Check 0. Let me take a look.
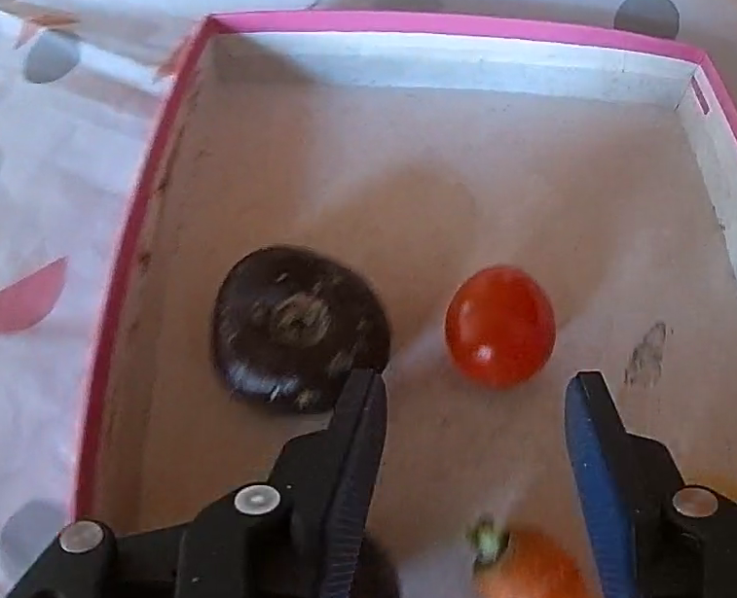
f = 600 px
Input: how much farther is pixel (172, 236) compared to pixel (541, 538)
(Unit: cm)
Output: The gap is 4.8 centimetres.
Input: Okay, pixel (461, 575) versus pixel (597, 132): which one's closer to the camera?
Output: It's pixel (461, 575).
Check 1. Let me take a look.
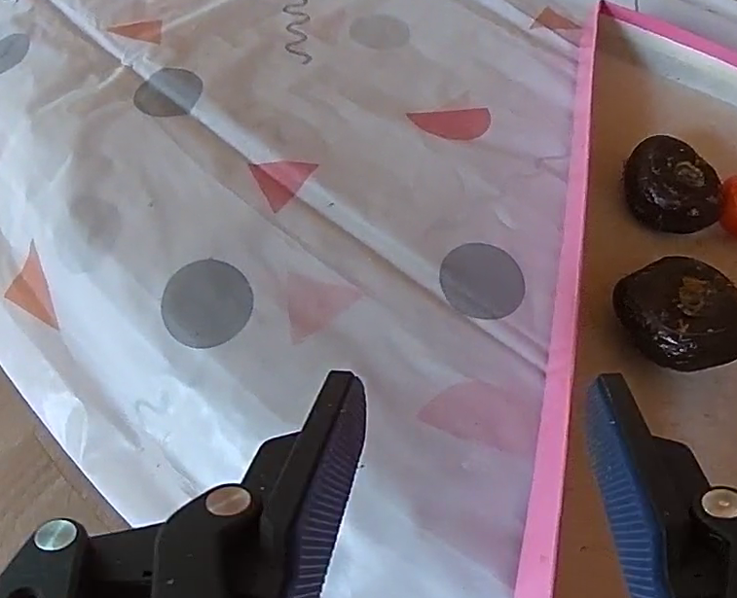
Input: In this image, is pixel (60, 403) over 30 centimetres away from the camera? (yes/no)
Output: No
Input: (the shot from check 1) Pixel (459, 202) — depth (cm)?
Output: Depth: 22.4 centimetres.
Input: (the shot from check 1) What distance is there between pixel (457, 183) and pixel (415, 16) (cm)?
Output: They're about 11.7 centimetres apart.
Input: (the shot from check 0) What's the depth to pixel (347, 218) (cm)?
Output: I'd say 18.2 centimetres.
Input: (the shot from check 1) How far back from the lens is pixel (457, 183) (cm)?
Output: The depth is 22.8 centimetres.
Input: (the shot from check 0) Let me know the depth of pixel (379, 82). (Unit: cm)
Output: Around 20.6 centimetres.
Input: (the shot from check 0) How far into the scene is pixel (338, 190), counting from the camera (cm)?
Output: Roughly 18.7 centimetres.
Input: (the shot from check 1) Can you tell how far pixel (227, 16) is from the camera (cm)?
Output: 26.9 centimetres.
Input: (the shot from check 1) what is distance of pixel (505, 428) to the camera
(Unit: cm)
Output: It's about 18.1 centimetres away.
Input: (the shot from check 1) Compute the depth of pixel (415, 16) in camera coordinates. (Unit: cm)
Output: I'd estimate 28.5 centimetres.
